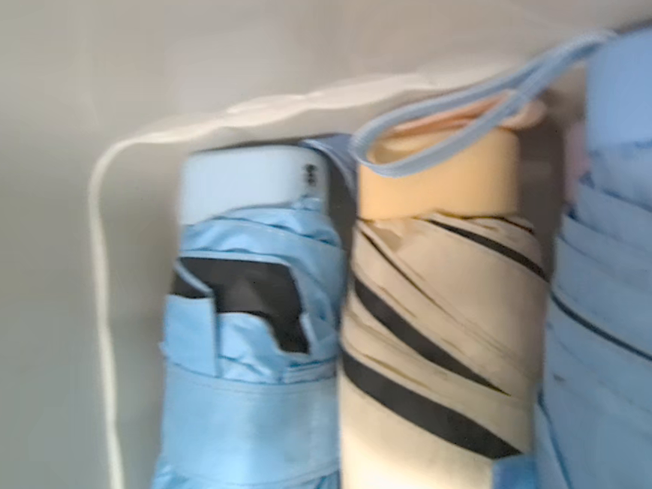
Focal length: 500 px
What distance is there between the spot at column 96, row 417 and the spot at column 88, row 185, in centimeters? Roughly 7.2 cm
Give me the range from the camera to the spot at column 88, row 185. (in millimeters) Roughly 178 mm
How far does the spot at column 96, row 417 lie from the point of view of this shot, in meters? Roughly 0.175 m
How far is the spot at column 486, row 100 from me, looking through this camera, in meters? Roughly 0.135 m
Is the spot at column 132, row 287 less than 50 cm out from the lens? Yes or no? Yes
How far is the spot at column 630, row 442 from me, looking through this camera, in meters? Roughly 0.091 m
